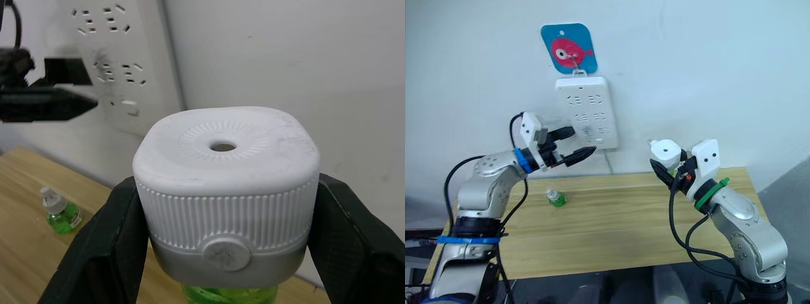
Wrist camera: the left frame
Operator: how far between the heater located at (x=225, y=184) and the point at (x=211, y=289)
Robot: 4.1 cm
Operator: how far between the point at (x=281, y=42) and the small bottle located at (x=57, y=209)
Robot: 36.2 cm
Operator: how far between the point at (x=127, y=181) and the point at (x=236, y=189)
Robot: 4.2 cm
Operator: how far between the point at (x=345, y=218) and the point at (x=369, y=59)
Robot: 13.0 cm
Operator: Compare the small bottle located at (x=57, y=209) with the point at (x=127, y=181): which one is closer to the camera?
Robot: the point at (x=127, y=181)
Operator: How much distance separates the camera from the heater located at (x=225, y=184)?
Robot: 6.1 cm
